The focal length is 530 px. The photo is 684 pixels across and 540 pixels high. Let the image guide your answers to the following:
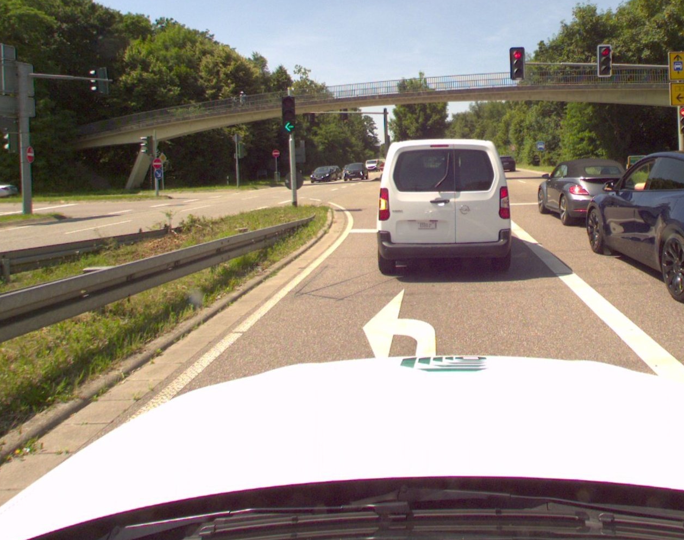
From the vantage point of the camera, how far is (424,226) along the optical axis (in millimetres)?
6653

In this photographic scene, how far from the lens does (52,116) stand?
5047 centimetres

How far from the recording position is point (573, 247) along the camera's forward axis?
8.40 metres

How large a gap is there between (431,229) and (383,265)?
0.88 meters

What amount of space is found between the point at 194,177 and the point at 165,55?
640 inches

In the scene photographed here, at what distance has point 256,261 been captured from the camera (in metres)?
7.99

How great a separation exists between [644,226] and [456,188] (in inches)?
92.8

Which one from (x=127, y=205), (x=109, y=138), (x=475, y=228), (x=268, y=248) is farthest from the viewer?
(x=109, y=138)

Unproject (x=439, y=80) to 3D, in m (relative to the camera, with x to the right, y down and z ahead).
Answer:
(6.81, -12.97, 34.78)

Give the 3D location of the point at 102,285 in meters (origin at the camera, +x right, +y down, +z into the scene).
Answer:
(-1.98, 0.08, 5.07)

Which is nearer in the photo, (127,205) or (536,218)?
(536,218)

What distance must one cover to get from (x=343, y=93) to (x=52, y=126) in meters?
26.0

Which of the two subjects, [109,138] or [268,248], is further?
[109,138]

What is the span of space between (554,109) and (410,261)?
174 ft

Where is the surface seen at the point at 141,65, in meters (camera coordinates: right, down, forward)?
(-20.09, -20.58, 55.04)

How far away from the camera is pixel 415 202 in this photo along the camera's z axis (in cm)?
663

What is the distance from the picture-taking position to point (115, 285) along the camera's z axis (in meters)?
5.22

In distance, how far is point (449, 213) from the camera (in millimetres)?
6529

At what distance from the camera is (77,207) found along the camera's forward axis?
29.5 metres

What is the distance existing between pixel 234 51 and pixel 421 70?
21.6m

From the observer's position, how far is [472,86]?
3372 cm

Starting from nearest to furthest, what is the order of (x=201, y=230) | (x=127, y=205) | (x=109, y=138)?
(x=201, y=230)
(x=127, y=205)
(x=109, y=138)
